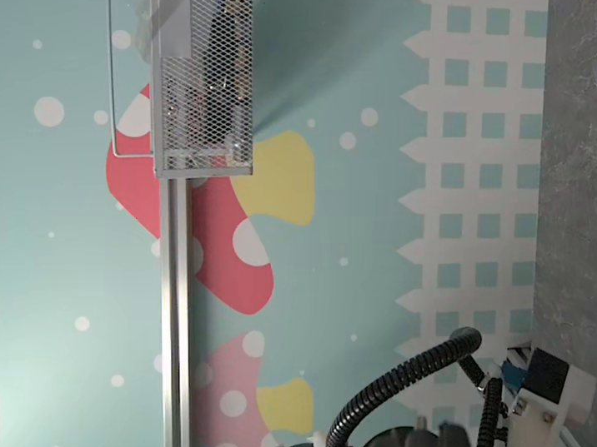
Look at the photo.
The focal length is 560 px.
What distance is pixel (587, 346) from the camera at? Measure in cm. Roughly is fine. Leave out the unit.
51
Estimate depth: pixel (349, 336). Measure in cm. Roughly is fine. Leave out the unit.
74
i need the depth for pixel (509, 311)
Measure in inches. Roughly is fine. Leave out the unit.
28
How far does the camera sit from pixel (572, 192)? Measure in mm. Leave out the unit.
523
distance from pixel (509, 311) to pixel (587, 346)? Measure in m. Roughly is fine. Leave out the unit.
0.22
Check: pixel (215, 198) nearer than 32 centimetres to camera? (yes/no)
No.
